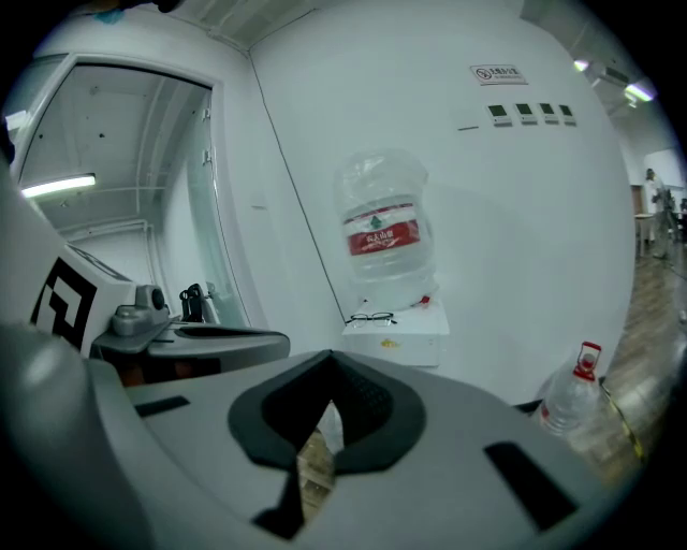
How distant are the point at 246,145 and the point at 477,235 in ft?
3.629

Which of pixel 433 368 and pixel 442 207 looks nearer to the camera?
pixel 433 368

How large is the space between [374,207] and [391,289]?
8.18 inches

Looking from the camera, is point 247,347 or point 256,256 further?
point 256,256

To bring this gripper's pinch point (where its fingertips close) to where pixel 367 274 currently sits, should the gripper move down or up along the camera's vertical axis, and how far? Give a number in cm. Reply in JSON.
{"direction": "up", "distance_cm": 5.2}

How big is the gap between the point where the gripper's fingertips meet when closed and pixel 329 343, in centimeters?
74.0

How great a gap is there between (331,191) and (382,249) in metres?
0.385

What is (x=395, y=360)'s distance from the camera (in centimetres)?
38.5

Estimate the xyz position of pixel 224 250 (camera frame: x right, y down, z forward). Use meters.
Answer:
(-0.487, -0.098, 0.595)

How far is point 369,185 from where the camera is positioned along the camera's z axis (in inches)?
13.73

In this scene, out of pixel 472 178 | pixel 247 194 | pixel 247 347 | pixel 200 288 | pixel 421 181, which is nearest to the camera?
pixel 247 347

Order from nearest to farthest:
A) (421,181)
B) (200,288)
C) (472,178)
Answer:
1. (421,181)
2. (472,178)
3. (200,288)

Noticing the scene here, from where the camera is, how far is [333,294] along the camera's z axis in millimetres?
704

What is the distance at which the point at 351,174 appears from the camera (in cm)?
36.2

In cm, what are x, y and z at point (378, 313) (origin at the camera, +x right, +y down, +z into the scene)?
(10.7, 11.1, 44.8)

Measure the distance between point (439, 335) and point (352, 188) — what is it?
0.407 metres

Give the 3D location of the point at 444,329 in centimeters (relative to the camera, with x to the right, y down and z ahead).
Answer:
(24.8, 13.2, 33.7)

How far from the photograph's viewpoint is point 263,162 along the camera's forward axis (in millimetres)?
701

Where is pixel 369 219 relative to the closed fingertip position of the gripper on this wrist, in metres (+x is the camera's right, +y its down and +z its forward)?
(0.075, -0.180, 0.258)

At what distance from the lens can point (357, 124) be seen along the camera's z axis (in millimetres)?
507

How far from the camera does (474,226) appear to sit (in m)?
0.444

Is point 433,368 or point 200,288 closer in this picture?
point 433,368

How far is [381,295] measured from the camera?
1.410 ft

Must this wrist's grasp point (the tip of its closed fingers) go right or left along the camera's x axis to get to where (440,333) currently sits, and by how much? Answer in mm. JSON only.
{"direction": "right", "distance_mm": 238}

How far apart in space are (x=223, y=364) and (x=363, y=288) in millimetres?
394

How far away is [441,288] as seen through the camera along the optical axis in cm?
52.8

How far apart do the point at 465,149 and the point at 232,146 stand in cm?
99.7
